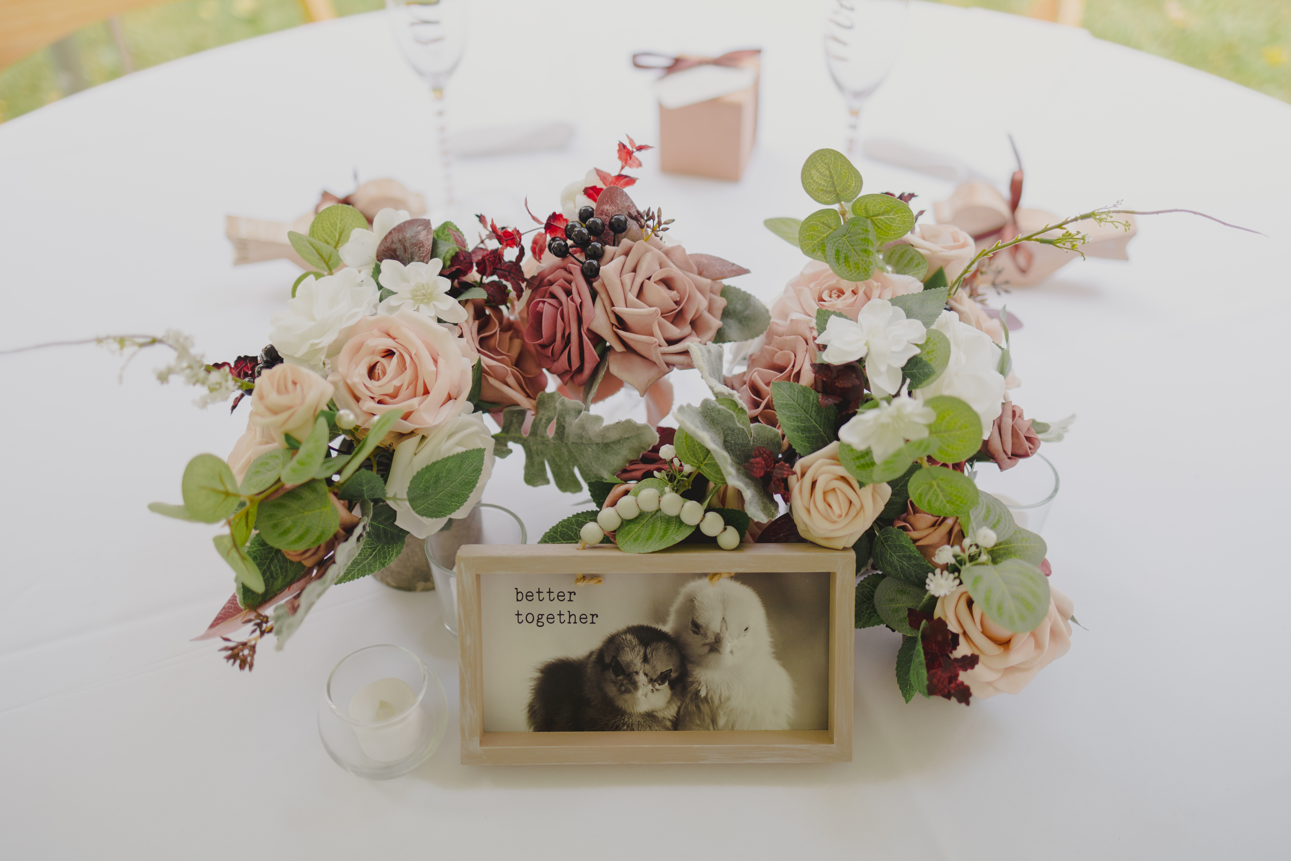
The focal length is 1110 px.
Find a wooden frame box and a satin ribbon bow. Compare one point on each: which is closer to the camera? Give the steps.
Wooden frame box: at (655, 563), depth ≈ 53.3 cm
Satin ribbon bow: at (691, 61), depth ≈ 92.1 cm
Compare the depths: 53.3 < 92.1
Answer: wooden frame box
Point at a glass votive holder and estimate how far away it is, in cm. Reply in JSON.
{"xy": [462, 535], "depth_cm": 61.6}
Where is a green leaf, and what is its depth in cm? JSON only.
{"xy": [571, 443], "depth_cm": 57.5}
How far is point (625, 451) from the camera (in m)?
0.564
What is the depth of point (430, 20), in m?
0.835
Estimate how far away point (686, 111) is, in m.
0.914
